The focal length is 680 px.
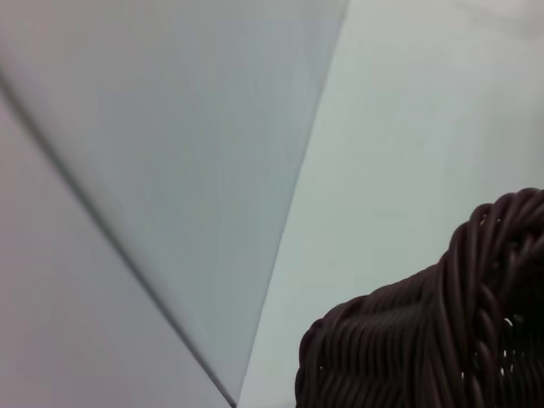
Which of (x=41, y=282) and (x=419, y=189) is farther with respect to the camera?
(x=419, y=189)

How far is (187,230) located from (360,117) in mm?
277

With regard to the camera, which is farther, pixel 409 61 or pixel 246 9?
pixel 409 61

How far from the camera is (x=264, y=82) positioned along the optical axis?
49.4cm

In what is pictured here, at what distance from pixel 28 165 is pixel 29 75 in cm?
3.4

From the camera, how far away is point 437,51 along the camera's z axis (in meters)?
0.642

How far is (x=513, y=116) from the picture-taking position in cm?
57.8

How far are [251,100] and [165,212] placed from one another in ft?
0.461

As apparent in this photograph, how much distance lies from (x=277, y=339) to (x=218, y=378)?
0.072 meters

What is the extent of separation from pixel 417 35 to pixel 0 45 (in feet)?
1.610

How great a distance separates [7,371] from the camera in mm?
258

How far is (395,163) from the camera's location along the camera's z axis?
57.4 centimetres

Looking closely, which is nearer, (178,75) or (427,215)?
(178,75)

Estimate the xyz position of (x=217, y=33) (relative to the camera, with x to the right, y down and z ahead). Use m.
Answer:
(-0.033, -0.103, 0.414)

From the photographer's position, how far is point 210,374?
42.6 centimetres

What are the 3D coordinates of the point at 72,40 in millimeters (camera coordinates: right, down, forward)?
(-82, -68, 282)

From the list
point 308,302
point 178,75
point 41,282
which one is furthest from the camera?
point 308,302

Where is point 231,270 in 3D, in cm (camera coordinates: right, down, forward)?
(-2.7, 4.5, 45.4)

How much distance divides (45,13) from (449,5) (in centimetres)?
50.1

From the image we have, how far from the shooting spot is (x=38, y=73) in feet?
0.863

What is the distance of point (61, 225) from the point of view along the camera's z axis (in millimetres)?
281

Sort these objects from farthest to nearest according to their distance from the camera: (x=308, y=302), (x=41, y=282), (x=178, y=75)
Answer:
(x=308, y=302)
(x=178, y=75)
(x=41, y=282)

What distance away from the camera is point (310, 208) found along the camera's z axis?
1.847 feet
